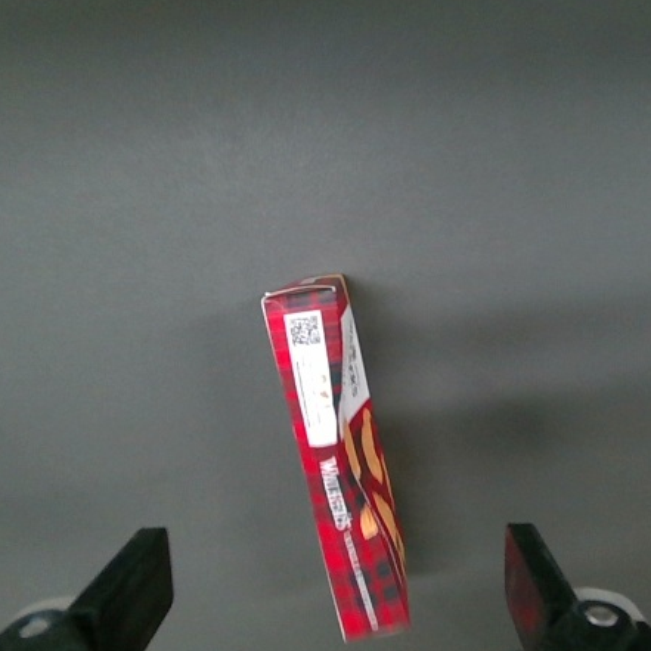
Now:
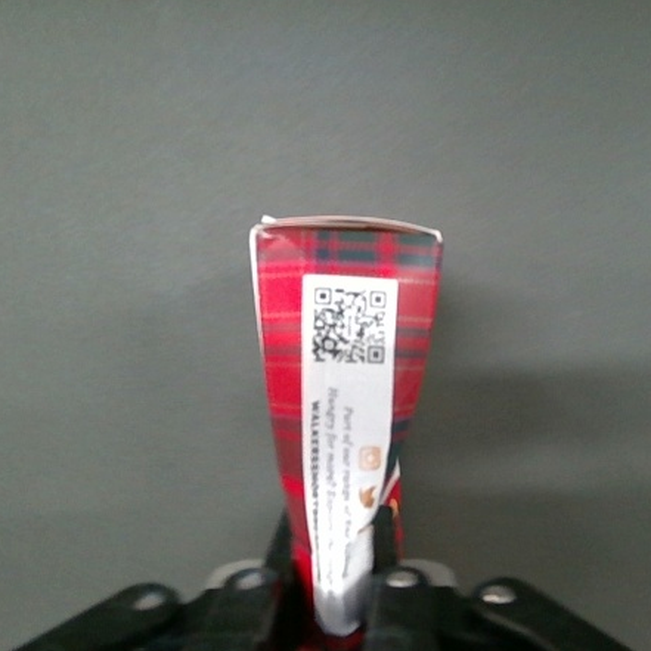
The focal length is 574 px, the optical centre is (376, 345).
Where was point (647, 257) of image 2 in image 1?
[497, 256]
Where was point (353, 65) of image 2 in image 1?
[316, 161]
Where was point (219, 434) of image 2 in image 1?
[262, 380]
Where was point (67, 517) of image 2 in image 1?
[181, 434]
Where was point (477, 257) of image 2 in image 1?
[399, 265]
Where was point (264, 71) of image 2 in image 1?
[265, 169]
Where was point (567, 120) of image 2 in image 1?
[443, 181]
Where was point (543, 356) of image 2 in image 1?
[442, 318]
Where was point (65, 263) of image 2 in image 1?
[163, 291]
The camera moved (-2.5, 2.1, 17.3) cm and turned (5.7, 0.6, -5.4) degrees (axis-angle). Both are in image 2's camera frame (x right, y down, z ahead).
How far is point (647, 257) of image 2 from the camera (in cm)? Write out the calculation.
Same point in image 1: (497, 256)
Lens distortion: small
Corrected for the turn = (497, 256) rotated by (-5.7, -0.6, 5.4) degrees = (495, 325)
Shift in x = 495 − 647 = -152 px
Pixels from centre = 495 − 376 = 119 px
Depth = (focal length × move right − pixels from centre × move ahead) ÷ shift = (574 × (-2.5) − 119 × 17.3) ÷ (-152) = (-1435 − 2058.7) ÷ (-152) = -3493.7 ÷ (-152) = 23.0 cm
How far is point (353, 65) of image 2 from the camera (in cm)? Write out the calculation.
Same point in image 1: (316, 161)
Lens distortion: small
Corrected for the turn = (316, 161) rotated by (-5.7, -0.6, 5.4) degrees = (326, 217)
Shift in y = 217 − 65 = 152 px
Pixels from centre = 217 − 345 = -128 px
Depth = (focal length × move down − pixels from centre × move ahead) ÷ shift = (574 × 2.1 − (-128) × 17.3) ÷ 152 = (1205.4 − (-2214.4)) ÷ 152 = 3419.8 ÷ 152 = 22.5 cm
